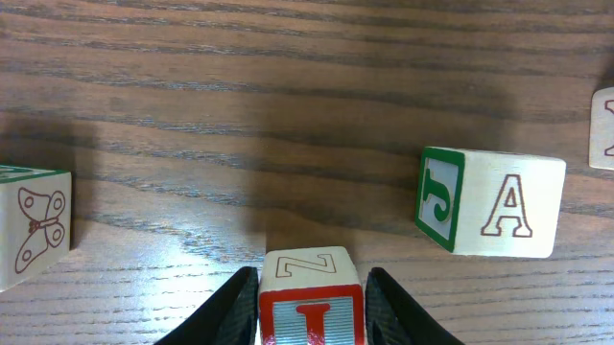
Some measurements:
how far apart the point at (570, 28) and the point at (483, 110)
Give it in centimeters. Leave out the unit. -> 4.3
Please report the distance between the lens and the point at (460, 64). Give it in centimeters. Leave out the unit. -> 11.1
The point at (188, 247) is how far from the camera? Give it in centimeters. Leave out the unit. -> 11.3
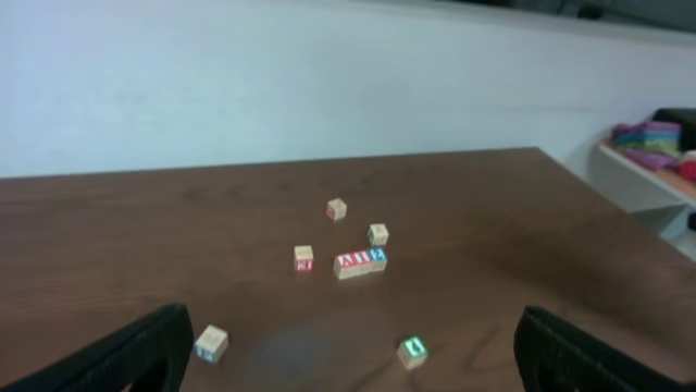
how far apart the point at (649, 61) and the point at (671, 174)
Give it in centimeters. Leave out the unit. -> 39.3
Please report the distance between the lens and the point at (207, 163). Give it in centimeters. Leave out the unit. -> 84.2
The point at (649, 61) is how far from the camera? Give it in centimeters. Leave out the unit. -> 114.5
